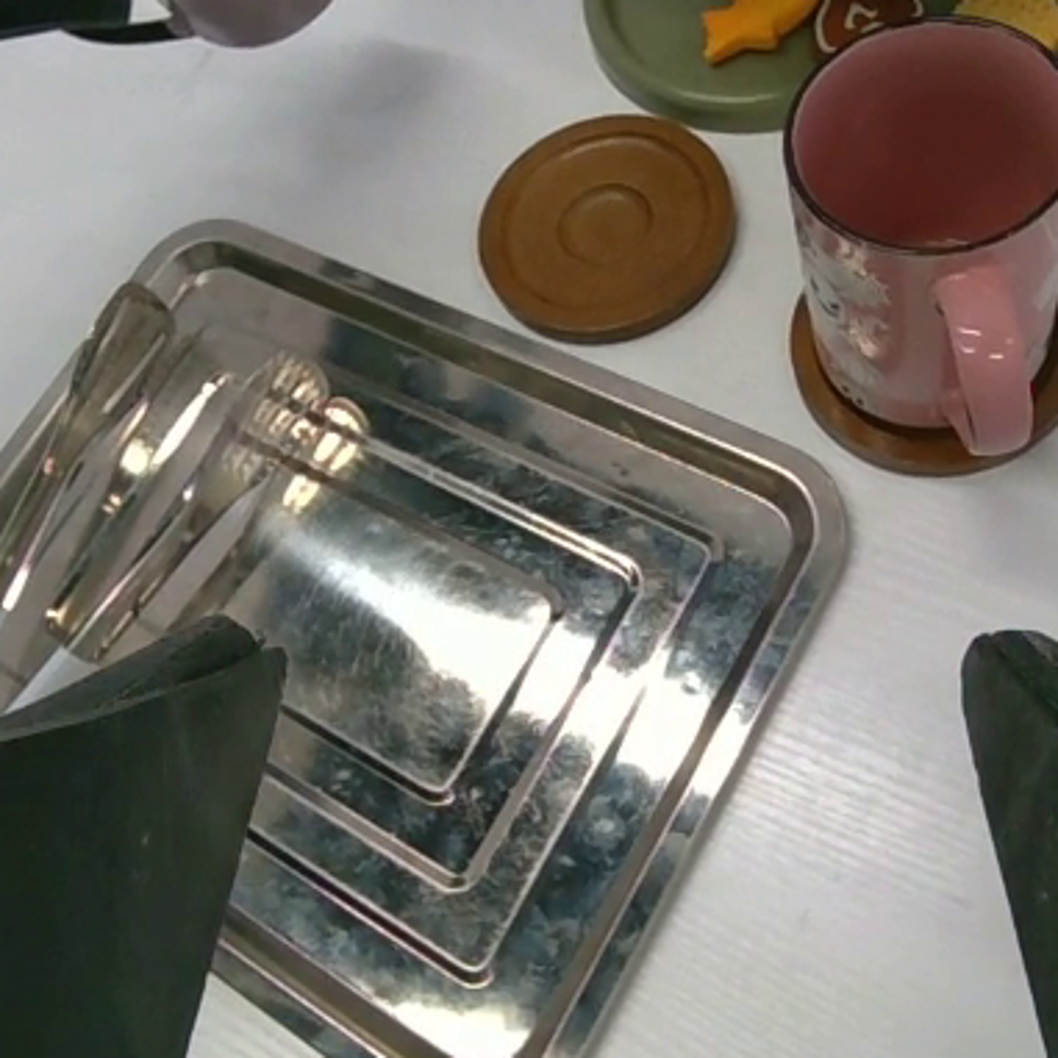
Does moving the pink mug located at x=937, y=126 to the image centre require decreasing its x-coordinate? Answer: yes
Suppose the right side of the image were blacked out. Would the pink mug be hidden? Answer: yes
